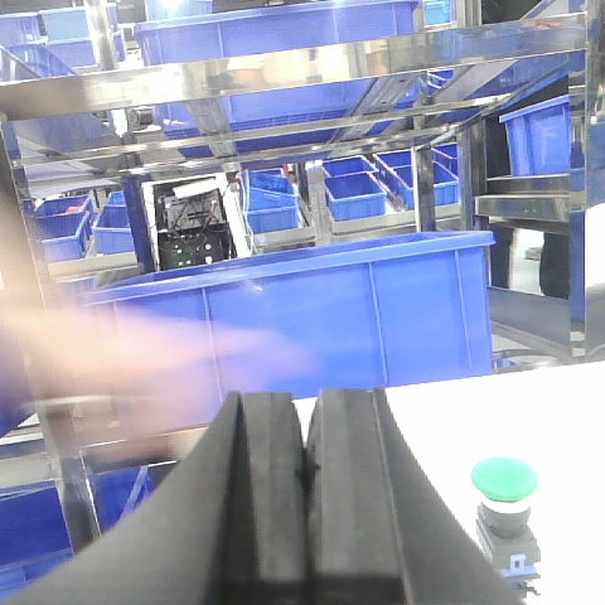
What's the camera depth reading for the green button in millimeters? About 352 mm.
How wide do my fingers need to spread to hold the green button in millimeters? Close to 36 mm.
